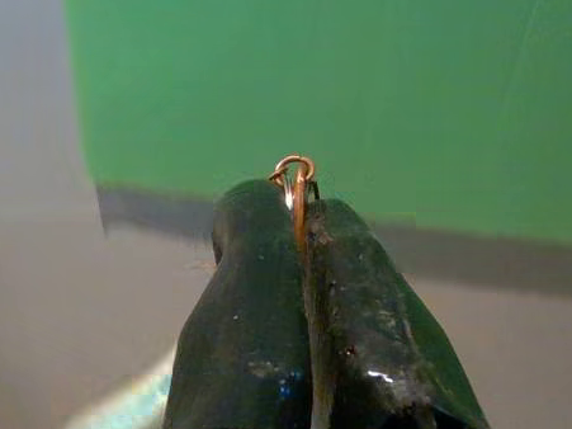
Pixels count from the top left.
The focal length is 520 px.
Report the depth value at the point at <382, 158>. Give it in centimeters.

The depth is 35.9 centimeters.

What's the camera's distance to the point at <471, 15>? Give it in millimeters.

Somewhere near 302 millimeters.

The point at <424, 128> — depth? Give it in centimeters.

That's 34.4 centimeters.

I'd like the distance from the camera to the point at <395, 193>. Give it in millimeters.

I'd estimate 374 millimeters.

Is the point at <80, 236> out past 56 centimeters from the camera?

No.

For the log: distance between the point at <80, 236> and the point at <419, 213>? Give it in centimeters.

roughly 28.3 centimeters

